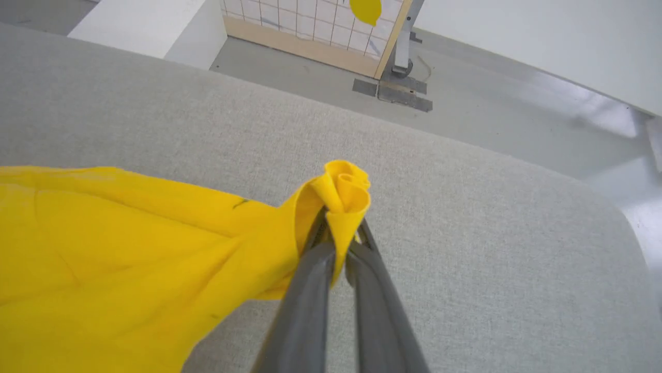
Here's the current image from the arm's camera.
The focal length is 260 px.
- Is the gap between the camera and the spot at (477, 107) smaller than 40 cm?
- no
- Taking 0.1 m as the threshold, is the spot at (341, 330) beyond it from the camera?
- yes
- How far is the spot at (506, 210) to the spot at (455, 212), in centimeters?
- The distance from the spot at (506, 210) to the spot at (455, 212) is 6.0 cm.
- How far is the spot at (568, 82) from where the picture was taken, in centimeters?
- From the lens, the spot at (568, 82) is about 83.7 cm away.
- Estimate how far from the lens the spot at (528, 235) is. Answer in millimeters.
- From the lens, the spot at (528, 235) is about 248 mm away.
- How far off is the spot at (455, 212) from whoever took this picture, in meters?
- Along the camera's viewing axis, the spot at (455, 212) is 0.241 m out.
